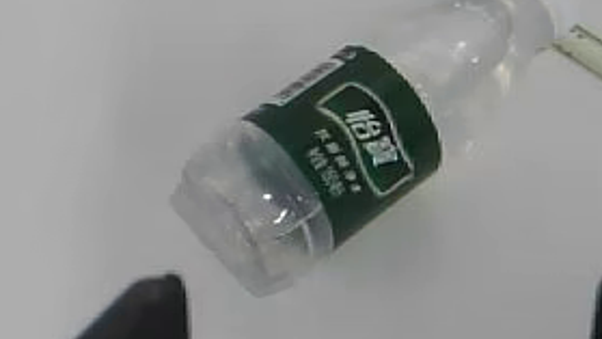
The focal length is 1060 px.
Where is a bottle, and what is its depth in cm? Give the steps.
Pixel: (350, 139)
Edges: (337, 52), (428, 173)
Size in the image = √((428 − 337)² + (173 − 52)²) = 151 px
Physical size ≈ 5.6 cm
Depth = focal length × physical size / size in the image = 1060 × 5.6 / 151 = 39.3 cm
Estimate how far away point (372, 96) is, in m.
0.377
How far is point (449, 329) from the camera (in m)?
0.380
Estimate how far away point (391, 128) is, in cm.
37.5
